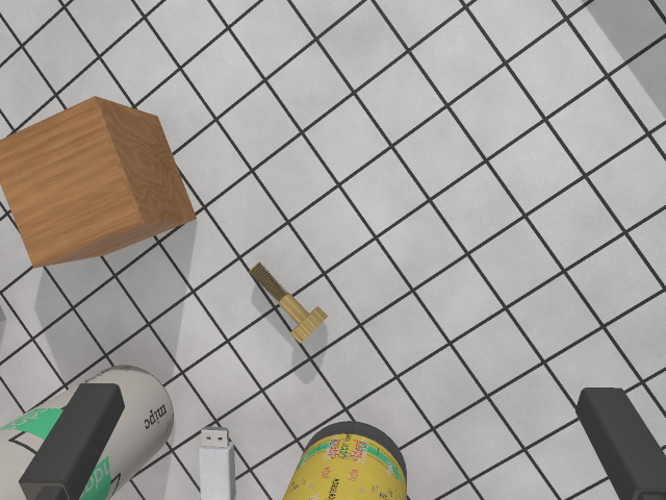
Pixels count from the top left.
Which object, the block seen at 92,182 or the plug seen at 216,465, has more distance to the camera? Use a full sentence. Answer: Comparing the plug seen at 216,465 and the block seen at 92,182, the more distant object is the plug.
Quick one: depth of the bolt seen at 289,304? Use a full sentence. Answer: The z-distance from the camera to the bolt seen at 289,304 is 252 millimetres.
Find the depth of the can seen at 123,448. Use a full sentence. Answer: The depth at the can seen at 123,448 is 230 millimetres.
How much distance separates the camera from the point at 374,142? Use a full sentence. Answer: The distance from the camera to the point at 374,142 is 252 millimetres.
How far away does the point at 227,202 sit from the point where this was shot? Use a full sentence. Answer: From where the picture was taken, the point at 227,202 is about 266 millimetres away.
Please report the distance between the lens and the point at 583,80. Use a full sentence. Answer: The camera sees the point at 583,80 at a depth of 235 millimetres.
